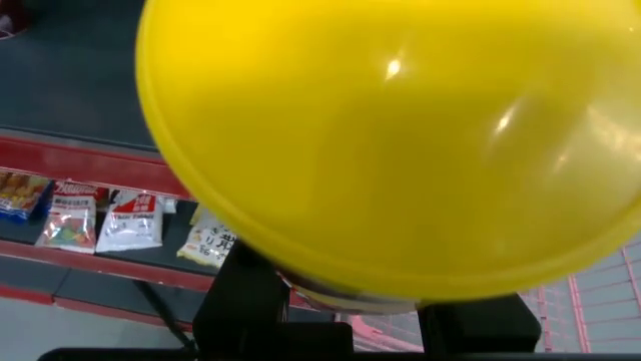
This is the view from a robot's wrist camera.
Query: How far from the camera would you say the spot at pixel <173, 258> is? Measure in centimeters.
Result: 68.1 centimeters.
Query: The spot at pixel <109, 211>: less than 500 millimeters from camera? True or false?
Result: False.
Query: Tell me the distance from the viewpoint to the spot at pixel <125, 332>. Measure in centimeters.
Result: 107.0 centimeters.
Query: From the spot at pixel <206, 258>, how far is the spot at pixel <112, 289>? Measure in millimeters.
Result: 612 millimeters.
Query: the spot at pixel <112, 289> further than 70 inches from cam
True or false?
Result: False.
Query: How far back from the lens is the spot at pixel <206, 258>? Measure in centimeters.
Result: 66.4 centimeters.
